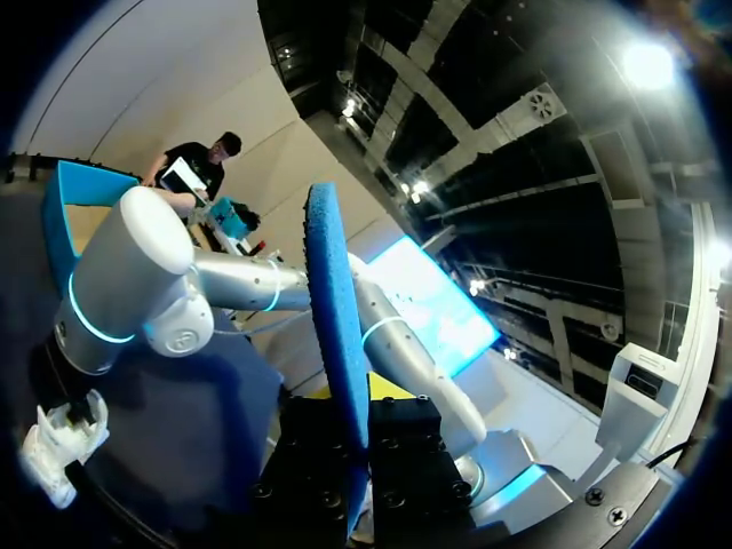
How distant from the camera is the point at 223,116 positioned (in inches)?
65.03

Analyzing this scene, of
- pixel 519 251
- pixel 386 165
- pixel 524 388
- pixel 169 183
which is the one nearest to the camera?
pixel 169 183

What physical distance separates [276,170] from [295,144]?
0.368m

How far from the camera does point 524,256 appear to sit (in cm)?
418.5

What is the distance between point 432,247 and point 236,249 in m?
5.419

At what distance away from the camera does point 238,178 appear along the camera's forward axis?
213.5 centimetres

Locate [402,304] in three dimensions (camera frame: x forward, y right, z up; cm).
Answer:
(165.7, 26.3, -17.0)

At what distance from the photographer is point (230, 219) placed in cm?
156.4

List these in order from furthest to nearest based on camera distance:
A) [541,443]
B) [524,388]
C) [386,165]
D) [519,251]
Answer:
[386,165]
[519,251]
[524,388]
[541,443]

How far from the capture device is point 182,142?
1555 mm

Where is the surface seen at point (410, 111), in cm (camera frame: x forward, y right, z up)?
(392.0, 91.7, 336.9)

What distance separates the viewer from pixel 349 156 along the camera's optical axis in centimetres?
616.0

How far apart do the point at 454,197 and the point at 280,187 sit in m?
4.094

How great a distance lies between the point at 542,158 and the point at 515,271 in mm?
2863

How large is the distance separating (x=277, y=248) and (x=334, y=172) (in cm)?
93.9

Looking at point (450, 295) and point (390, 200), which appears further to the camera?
point (390, 200)

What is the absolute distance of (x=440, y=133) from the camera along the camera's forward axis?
3773 millimetres

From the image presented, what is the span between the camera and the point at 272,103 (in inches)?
74.27

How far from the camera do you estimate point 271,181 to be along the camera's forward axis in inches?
85.46

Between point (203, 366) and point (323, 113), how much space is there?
292.89 inches

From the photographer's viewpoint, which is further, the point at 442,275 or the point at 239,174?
the point at 239,174

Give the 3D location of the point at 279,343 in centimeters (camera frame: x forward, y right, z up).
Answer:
(210.8, -78.6, -59.1)

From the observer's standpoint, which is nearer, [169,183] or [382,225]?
[169,183]
